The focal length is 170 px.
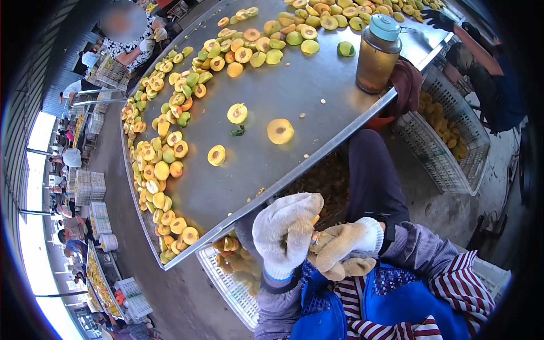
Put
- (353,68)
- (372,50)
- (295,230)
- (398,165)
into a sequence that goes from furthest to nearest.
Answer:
(398,165), (353,68), (372,50), (295,230)

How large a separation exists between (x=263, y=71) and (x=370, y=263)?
61.6 cm

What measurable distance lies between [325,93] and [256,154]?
0.910 ft

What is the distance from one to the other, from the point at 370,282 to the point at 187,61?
109.6 centimetres

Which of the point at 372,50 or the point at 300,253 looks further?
the point at 372,50

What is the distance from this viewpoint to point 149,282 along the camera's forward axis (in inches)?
50.10

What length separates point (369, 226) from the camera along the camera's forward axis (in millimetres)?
208

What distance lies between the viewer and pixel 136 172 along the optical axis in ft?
2.120

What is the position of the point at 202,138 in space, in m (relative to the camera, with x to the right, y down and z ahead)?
(-0.241, -0.112, 0.601)

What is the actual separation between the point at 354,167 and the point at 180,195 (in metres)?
0.618

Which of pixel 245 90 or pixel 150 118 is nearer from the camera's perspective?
pixel 245 90

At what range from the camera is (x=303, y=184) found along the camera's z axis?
0.756m

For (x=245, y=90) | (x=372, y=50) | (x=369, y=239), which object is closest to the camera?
(x=369, y=239)

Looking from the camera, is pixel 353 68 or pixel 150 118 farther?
pixel 150 118

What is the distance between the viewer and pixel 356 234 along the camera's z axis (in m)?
0.190

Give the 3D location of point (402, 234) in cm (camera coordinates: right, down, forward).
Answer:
(22.3, 10.9, 20.7)

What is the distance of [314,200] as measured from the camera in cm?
18.2

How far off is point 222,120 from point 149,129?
0.500 meters

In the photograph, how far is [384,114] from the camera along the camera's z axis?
613 mm

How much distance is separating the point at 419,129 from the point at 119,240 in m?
3.096

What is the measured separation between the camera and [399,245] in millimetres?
206

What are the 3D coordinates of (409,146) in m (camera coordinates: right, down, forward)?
(0.728, -0.115, 0.670)

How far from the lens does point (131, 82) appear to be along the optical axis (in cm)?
84.5
